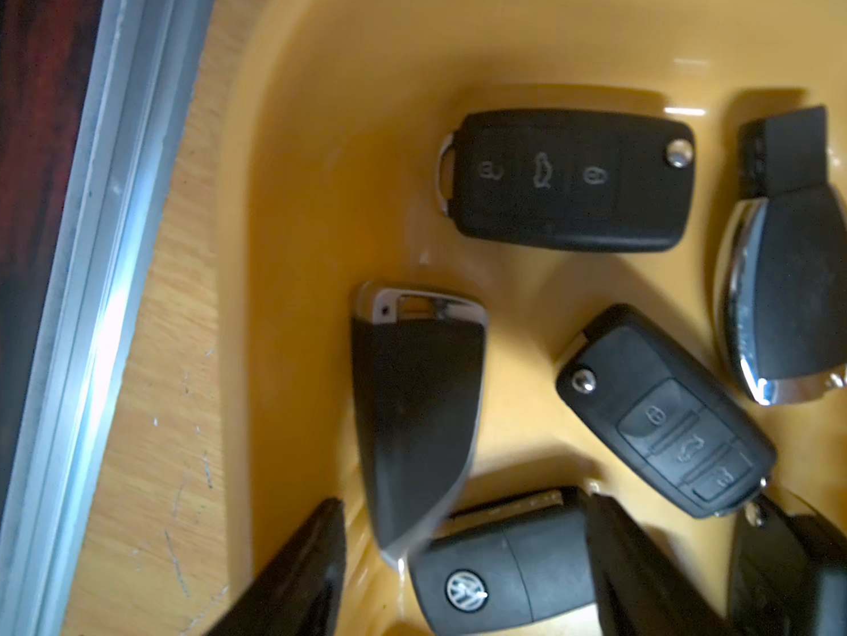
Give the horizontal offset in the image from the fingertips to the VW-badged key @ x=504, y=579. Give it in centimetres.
1.4 centimetres to the right
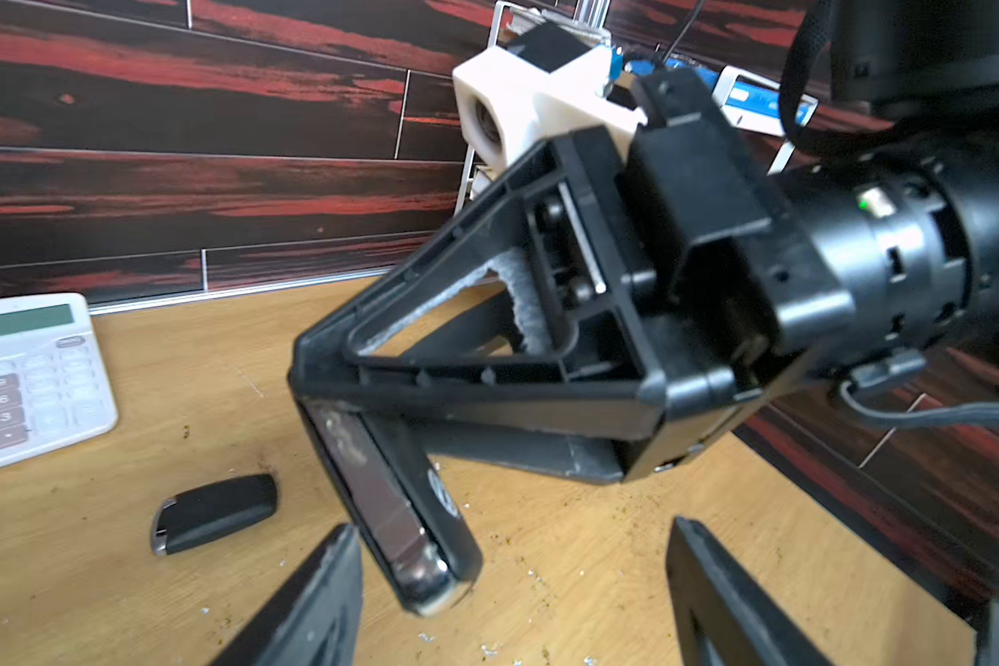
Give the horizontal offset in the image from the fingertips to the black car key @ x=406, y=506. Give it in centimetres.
2.1 centimetres to the left
